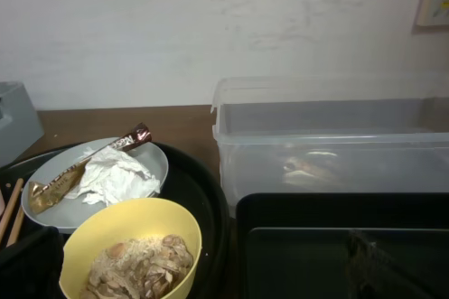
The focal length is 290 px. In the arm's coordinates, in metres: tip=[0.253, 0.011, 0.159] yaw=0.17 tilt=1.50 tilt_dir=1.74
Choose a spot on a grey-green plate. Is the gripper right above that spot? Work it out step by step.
Grey-green plate: pixel (68, 214)
Where the gripper would land: below the picture
Offset right in the picture ≈ -0.175 m
Offset up in the picture ≈ 0.197 m
Picture right, in the arm's axes = (cos(yaw), sin(yaw)) = (cos(0.17), sin(0.17)) = (0.986, 0.169)
Picture up, in the arm's axes = (-sin(yaw), cos(yaw)) = (-0.169, 0.986)
Move = offset right · picture right + offset up · picture up = -0.175 · (0.986, 0.169) + 0.197 · (-0.169, 0.986) = (-0.206, 0.165) m
New position = tip + move = (0.253, 0.011) + (-0.206, 0.165) = (0.047, 0.176) m
Length of the move = √((-0.206)² + 0.165²) = 0.264 m
Lined up (within 0.02 m)? 0.264 ≥ 0.02, so no
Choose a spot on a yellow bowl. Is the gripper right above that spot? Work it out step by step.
Yellow bowl: pixel (142, 218)
Where the gripper would land: below the picture
Offset right in the picture ≈ -0.070 m
Offset up in the picture ≈ 0.152 m
Picture right, in the arm's axes = (cos(yaw), sin(yaw)) = (cos(0.17), sin(0.17)) = (0.986, 0.169)
Picture up, in the arm's axes = (-sin(yaw), cos(yaw)) = (-0.169, 0.986)
Move = offset right · picture right + offset up · picture up = -0.070 · (0.986, 0.169) + 0.152 · (-0.169, 0.986) = (-0.095, 0.138) m
New position = tip + move = (0.253, 0.011) + (-0.095, 0.138) = (0.158, 0.149) m
Length of the move = √((-0.095)² + 0.138²) = 0.168 m
Lined up (within 0.02 m)? 0.168 ≥ 0.02, so no
